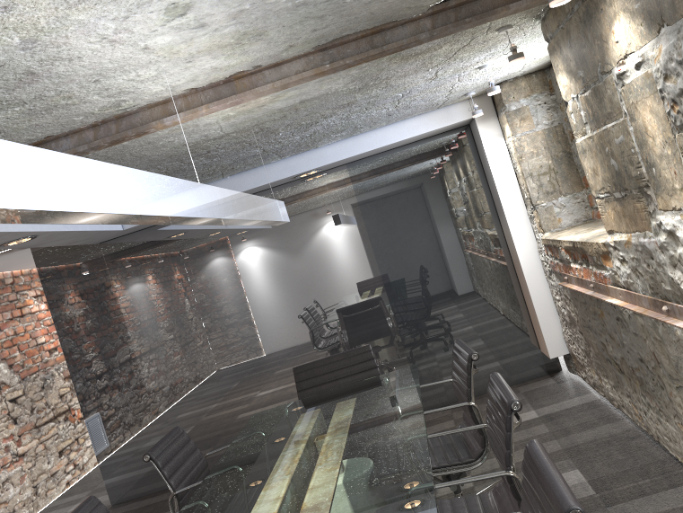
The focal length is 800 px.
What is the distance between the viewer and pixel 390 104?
190 inches

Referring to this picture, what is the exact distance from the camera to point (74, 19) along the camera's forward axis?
1.94 meters

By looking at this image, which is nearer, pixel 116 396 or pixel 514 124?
pixel 514 124

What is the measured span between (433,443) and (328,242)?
109 inches

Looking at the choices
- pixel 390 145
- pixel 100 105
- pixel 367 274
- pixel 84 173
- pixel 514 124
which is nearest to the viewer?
pixel 84 173

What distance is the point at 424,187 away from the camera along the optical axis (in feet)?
20.0

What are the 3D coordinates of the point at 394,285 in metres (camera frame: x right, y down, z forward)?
(0.41, 0.22, 6.14)

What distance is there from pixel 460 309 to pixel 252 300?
162cm

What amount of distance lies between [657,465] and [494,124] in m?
2.76

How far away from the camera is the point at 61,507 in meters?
5.64

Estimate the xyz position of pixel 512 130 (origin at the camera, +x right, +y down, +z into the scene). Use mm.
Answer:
(1160, -850, 5349)

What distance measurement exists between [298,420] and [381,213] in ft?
8.86

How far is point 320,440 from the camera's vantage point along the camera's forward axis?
319cm

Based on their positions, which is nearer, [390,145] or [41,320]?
[390,145]

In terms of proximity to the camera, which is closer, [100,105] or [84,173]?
[84,173]

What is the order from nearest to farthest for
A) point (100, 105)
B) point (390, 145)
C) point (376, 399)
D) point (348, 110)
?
point (100, 105)
point (376, 399)
point (348, 110)
point (390, 145)

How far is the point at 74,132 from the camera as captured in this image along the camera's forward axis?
9.96ft

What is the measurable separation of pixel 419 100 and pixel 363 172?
122 cm

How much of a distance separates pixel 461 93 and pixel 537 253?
1.28 meters

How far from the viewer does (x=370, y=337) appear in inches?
244

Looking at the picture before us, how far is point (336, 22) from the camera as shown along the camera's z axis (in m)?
2.68

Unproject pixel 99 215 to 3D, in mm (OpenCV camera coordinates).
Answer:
(-473, -81, 1561)

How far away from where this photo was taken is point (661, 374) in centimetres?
350
